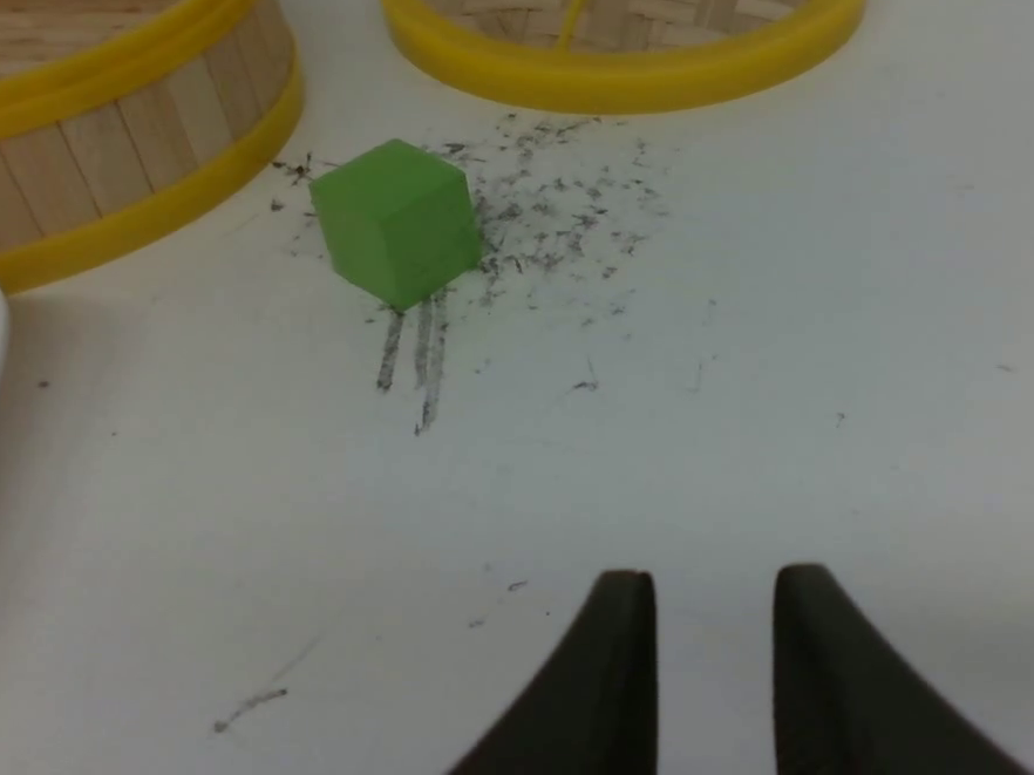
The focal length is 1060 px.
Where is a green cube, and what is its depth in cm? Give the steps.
Location: (393, 204)
Edges: (365, 154), (435, 292)
Size in the image = √((435 - 365)² + (292 - 154)²) = 155 px
Real size ≈ 4.8 cm
Depth = focal length × real size / size in the image = 1060 × 4.8 / 155 = 32.8 cm
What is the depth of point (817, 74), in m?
0.434
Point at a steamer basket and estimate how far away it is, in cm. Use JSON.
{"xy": [101, 75], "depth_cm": 32.7}
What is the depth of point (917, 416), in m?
0.293
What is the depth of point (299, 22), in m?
0.487
